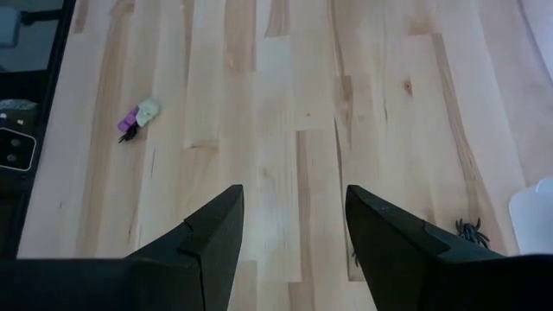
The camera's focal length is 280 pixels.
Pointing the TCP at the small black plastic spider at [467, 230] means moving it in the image down.
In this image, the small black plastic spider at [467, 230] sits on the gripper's right.
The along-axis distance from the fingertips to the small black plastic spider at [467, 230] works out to 12.1 cm.
